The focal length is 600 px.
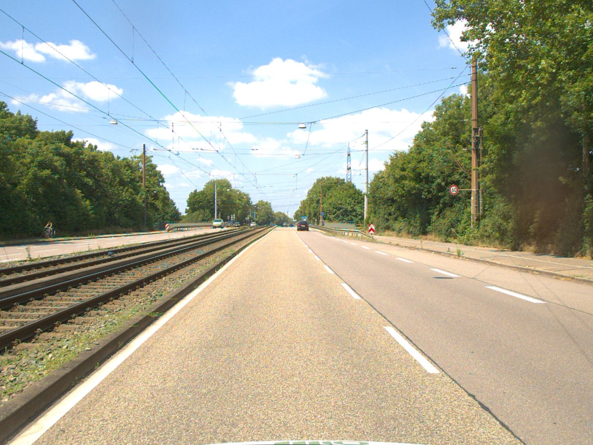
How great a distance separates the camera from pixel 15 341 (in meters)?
7.32

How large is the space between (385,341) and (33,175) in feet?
182

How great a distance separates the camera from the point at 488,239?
34.8m

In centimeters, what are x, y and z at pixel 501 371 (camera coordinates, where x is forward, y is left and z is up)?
(630, -215, -149)

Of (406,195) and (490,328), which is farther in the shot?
(406,195)

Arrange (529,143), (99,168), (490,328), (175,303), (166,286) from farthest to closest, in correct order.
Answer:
(99,168) > (529,143) > (166,286) > (175,303) > (490,328)

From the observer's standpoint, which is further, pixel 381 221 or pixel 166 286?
pixel 381 221

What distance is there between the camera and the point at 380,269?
19602 millimetres

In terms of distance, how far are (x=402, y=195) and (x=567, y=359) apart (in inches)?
1764

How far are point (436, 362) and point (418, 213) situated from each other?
4389 centimetres

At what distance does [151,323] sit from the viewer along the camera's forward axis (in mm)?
8757

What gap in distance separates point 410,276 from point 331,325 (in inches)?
356

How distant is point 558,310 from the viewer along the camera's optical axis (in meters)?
10.9

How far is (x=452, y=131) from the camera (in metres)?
45.4

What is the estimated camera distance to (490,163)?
3430 cm

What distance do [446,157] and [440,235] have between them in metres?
6.07

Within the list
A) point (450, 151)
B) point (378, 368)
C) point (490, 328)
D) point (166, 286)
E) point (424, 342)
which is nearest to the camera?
point (378, 368)

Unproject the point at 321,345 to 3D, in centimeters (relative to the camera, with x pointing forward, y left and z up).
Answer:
(733, -31, -144)

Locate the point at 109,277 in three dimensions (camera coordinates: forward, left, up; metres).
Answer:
(15.85, 4.98, -1.41)

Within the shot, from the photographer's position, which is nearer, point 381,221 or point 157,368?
point 157,368

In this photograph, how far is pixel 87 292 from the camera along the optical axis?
1323 centimetres

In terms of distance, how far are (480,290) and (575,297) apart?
204 cm

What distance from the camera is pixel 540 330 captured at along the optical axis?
8844 millimetres
